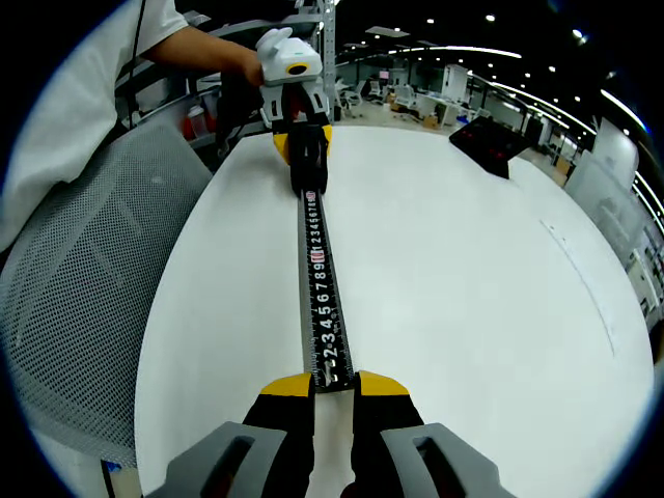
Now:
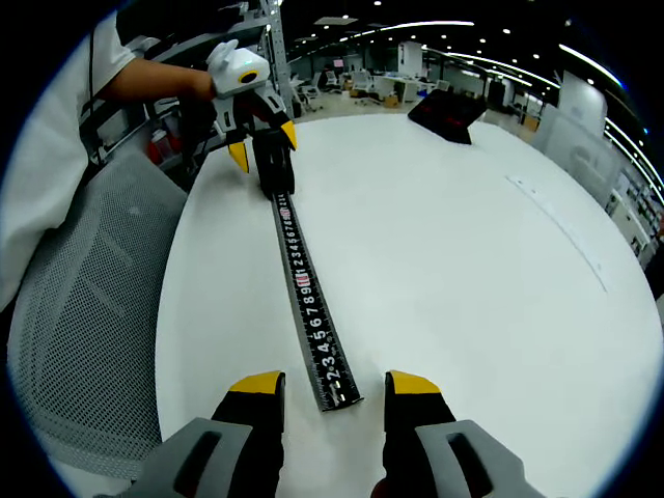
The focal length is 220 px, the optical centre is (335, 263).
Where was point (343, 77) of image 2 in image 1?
[387, 89]
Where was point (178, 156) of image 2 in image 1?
[212, 135]
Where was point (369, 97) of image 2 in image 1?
[410, 113]
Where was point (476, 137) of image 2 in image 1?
[514, 173]
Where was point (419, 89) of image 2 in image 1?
[459, 114]
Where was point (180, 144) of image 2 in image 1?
[215, 125]
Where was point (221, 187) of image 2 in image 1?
[250, 173]
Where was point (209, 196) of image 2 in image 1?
[235, 180]
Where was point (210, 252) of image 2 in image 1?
[224, 238]
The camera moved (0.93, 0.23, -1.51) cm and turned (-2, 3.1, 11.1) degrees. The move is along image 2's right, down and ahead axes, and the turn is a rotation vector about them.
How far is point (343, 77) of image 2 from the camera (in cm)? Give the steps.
Same point in image 1: (387, 89)
Lens distortion: too large to triangulate
Depth by eye ≈ 339.8 cm
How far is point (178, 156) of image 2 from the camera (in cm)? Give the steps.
Same point in image 1: (212, 135)
Lens distortion: too large to triangulate
Depth by eye ≈ 80.1 cm
